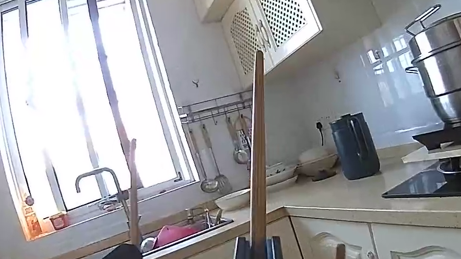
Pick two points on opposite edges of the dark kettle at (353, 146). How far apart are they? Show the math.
Actual span ~ 13.2 cm
Edges: (337, 151), (372, 141)
Span in pixels = sqrt((372 - 337)**2 + (151 - 141)**2) = 36 px
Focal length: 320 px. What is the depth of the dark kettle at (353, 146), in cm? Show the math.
Distance from the camera = focal length * actual span / span in pixels = 320 * 13.2 / 36 = 117.3 cm
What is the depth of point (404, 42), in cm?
109.8
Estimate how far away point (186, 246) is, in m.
0.962
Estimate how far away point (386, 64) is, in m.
1.223
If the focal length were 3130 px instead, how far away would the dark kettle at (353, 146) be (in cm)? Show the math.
Distance from the camera = focal length * actual span / span in pixels = 3130 * 13.2 / 36 = 1147.7 cm
